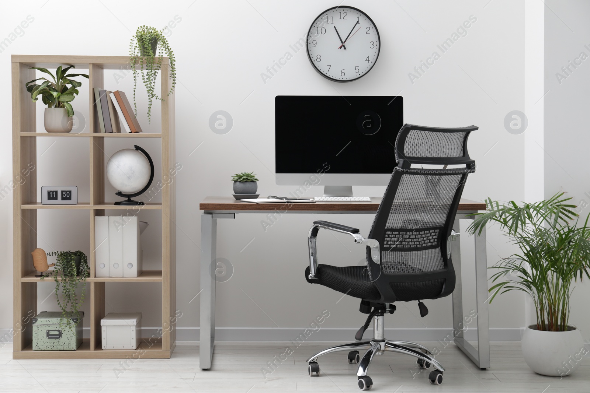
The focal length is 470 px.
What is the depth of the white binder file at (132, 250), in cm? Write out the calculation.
Edge pixels: (132, 216), (132, 277)
Real size ~ 35.6 cm
Apparent size = 277 - 216 = 61 px
Depth = focal length * real size / apparent size = 470 * 35.6 / 61 = 274.3 cm
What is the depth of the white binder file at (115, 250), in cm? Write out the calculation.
Edge pixels: (116, 216), (116, 277)
Real size ~ 35.8 cm
Apparent size = 277 - 216 = 61 px
Depth = focal length * real size / apparent size = 470 * 35.8 / 61 = 275.8 cm
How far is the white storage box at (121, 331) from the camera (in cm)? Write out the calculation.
Edge pixels: (101, 331), (141, 331)
Real size ~ 23.2 cm
Apparent size = 141 - 101 = 40 px
Depth = focal length * real size / apparent size = 470 * 23.2 / 40 = 272.6 cm
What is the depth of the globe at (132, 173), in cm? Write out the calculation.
Edge pixels: (134, 144), (134, 196)
Real size ~ 29.8 cm
Apparent size = 196 - 144 = 52 px
Depth = focal length * real size / apparent size = 470 * 29.8 / 52 = 269.3 cm
